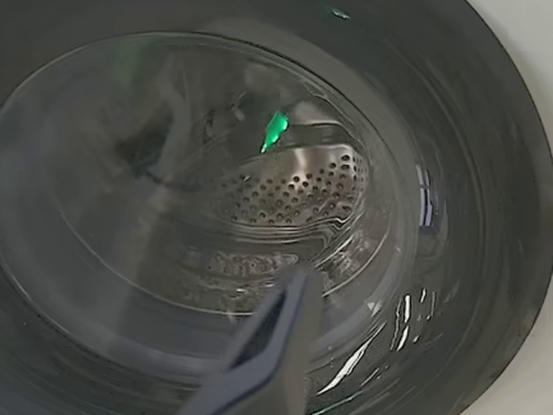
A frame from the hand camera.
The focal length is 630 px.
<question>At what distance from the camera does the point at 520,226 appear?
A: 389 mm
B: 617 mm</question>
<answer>A</answer>
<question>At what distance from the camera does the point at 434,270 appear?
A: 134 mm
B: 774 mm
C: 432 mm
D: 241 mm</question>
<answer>C</answer>
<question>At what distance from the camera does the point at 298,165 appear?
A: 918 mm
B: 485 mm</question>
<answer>B</answer>
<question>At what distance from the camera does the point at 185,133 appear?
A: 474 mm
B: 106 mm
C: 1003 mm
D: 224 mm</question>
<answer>A</answer>
